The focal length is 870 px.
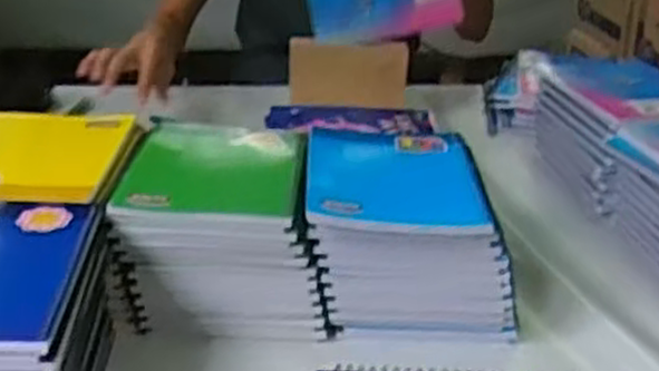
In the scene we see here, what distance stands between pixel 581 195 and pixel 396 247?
0.379m

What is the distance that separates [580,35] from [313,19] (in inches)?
44.50

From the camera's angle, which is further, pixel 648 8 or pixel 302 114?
pixel 648 8

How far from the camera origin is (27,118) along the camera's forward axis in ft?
2.724

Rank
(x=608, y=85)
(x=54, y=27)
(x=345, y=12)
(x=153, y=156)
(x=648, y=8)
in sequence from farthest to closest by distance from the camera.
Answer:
(x=54, y=27), (x=648, y=8), (x=345, y=12), (x=608, y=85), (x=153, y=156)

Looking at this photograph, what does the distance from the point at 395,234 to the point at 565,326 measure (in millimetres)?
173

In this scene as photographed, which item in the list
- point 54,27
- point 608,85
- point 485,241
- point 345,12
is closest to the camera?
point 485,241

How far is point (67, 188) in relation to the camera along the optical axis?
723 mm

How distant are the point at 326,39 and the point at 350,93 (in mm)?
80

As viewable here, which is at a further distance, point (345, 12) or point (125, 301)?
point (345, 12)

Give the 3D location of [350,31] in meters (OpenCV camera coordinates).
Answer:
(0.028, -0.207, 1.169)

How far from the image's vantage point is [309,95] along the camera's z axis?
3.913 ft

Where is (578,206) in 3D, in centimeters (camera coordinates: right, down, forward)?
(29.1, 2.5, 102.0)

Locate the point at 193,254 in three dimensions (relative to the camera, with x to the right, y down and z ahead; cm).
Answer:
(-10.9, 5.6, 69.5)

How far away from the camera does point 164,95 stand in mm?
1083

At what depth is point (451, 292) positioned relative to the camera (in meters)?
0.723

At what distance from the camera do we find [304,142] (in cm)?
81.9

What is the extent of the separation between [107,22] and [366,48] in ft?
4.092

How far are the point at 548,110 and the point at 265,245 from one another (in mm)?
510

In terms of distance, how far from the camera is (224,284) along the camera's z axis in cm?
71.0

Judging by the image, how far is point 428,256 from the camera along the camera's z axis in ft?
2.327

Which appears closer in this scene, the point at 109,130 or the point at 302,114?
the point at 109,130

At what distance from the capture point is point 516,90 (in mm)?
1233
